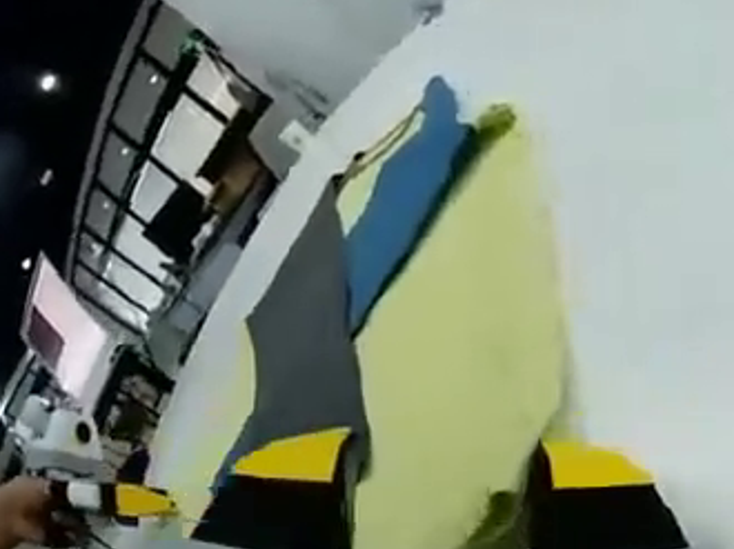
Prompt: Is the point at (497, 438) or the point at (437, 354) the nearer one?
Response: The point at (497, 438).

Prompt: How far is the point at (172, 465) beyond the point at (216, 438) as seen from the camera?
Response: 93 millimetres.

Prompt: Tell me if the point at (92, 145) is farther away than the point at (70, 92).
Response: Yes.

